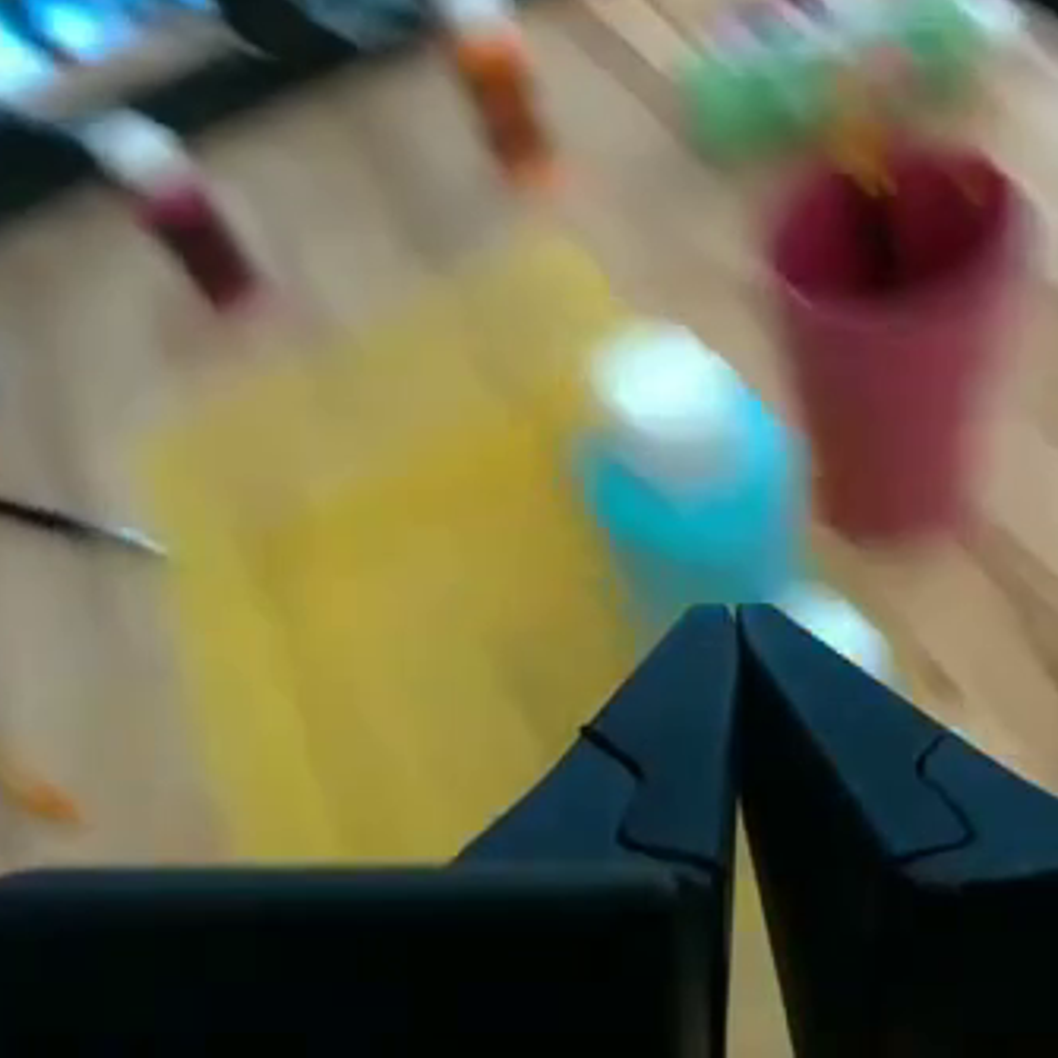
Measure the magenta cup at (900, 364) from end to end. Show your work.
Physical size ≈ 12.7 cm
Edge pixels: (900, 153), (900, 535)
Size in pixels = 535 - 153 = 382 px
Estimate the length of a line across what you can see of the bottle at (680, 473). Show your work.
Physical size ≈ 4.8 cm
Edge pixels: (591, 513), (784, 427)
Size in pixels = sqrt((784 - 591)^2 + (513 - 427)^2) = 211 px
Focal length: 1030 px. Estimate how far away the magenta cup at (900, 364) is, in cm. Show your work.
Depth = focal length * physical size / size in pixels = 1030 * 12.7 / 382 = 34.2 cm
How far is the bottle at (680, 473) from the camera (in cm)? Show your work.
Depth = focal length * physical size / size in pixels = 1030 * 4.8 / 211 = 23.4 cm
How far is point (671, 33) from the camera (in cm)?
59.5
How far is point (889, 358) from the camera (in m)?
0.280
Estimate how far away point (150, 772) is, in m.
0.373
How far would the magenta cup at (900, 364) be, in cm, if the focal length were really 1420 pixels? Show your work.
Depth = focal length * physical size / size in pixels = 1420 * 12.7 / 382 = 47.2 cm
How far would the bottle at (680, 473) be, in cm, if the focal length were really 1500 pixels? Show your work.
Depth = focal length * physical size / size in pixels = 1500 * 4.8 / 211 = 34.1 cm
